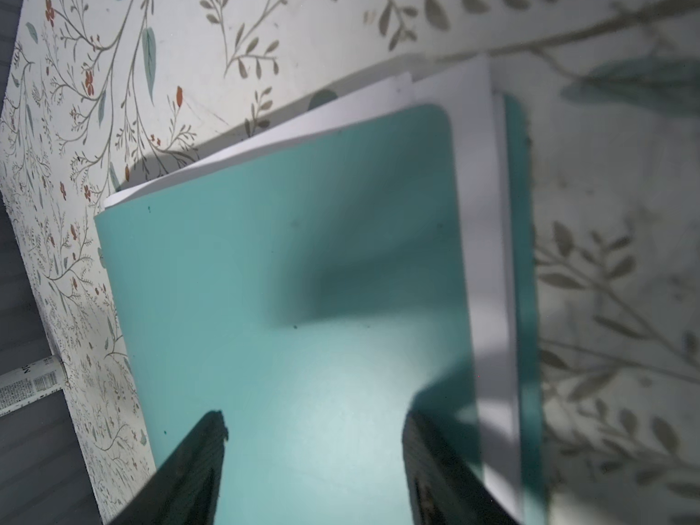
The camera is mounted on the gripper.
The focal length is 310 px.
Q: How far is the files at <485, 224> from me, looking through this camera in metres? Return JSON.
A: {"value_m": 0.078}
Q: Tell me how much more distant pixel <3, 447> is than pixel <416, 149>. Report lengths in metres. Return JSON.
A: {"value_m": 0.417}
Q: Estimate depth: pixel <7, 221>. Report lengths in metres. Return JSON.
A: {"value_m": 0.517}
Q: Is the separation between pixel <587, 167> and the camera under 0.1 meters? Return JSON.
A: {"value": true}
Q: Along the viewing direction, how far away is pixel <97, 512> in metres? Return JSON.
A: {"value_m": 0.620}
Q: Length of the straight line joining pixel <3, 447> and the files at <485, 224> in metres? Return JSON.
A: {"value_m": 0.851}
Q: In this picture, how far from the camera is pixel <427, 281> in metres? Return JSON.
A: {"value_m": 0.087}
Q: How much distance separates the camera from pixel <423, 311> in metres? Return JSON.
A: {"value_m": 0.090}
